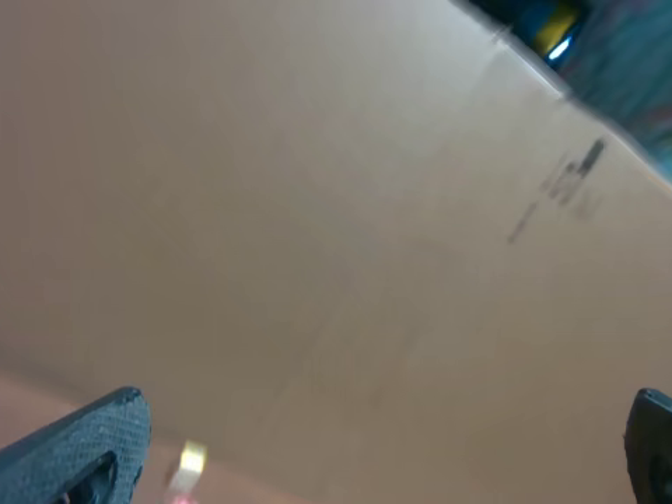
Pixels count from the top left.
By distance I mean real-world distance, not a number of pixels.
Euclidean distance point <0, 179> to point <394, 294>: 537 mm.
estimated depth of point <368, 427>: 730 mm.
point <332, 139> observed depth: 645 mm.
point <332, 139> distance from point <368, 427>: 454 mm.
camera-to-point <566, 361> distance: 767 mm.
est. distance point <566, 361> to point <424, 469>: 311 mm.
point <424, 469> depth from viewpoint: 762 mm.
